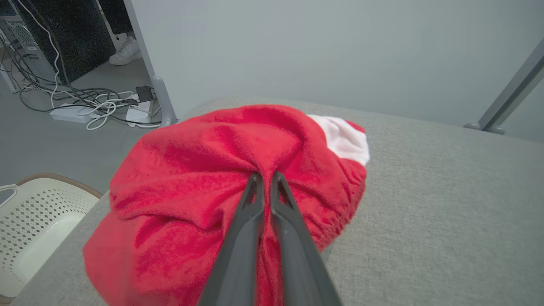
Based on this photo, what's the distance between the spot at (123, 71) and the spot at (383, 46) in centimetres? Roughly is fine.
They're about 136 centimeters apart.
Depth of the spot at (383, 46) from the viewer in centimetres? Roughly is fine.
Roughly 47 centimeters.
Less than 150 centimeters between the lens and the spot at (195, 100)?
Yes
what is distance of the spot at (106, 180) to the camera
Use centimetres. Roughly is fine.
It's 69 centimeters away.
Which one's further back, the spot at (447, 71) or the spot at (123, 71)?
I'd go with the spot at (123, 71).
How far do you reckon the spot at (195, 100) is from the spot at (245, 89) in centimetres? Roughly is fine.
Roughly 19 centimeters.
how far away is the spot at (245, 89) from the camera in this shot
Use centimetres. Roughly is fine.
It's 62 centimeters away.
